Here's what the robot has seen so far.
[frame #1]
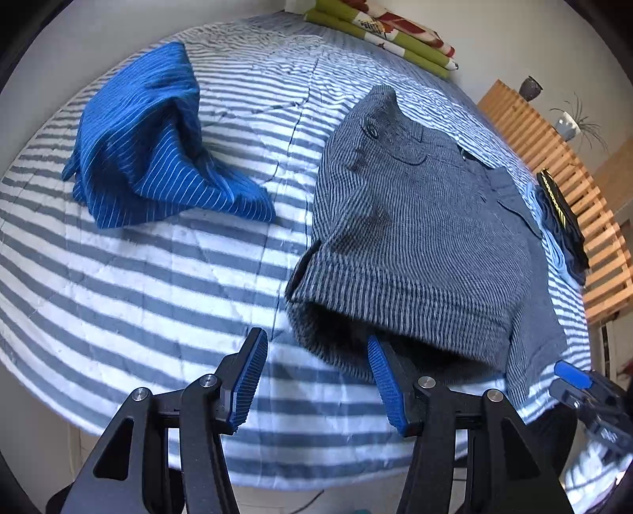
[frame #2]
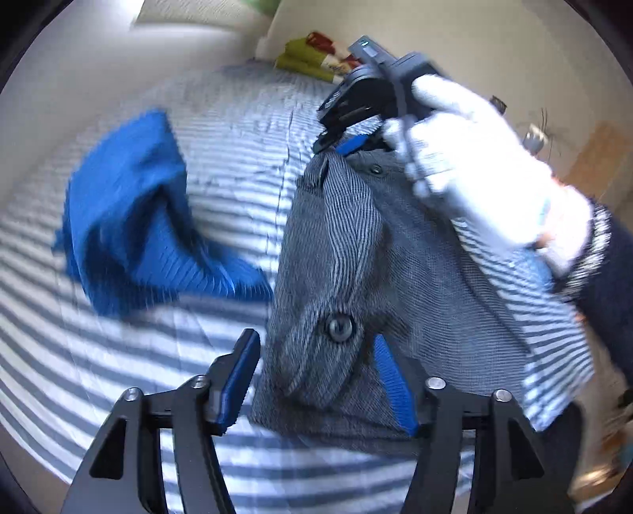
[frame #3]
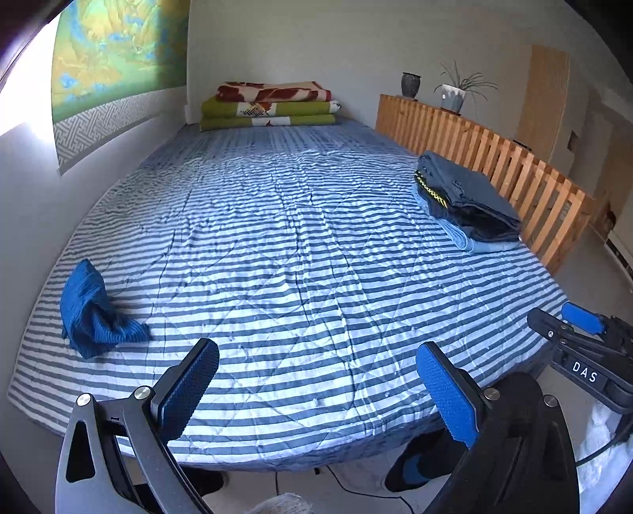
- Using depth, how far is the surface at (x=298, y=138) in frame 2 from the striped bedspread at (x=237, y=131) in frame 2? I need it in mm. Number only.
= 118
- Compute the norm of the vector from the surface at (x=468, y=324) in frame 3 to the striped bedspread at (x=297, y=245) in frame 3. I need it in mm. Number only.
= 377
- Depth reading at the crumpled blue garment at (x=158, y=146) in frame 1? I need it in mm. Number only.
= 107
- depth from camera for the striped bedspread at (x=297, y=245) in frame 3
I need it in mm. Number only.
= 506
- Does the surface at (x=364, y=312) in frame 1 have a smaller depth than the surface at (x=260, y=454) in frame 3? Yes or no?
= yes
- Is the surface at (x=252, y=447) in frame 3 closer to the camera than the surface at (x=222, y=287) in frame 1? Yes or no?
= no
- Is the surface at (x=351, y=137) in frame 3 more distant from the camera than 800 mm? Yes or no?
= yes
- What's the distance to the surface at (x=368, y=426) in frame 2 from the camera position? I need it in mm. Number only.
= 139
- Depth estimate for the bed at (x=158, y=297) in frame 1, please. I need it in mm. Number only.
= 115
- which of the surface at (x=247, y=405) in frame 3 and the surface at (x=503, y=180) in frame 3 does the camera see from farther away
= surface at (x=503, y=180) in frame 3
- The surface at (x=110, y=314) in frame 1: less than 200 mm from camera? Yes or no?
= yes
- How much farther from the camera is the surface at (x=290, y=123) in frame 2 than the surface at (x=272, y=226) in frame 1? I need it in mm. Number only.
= 313
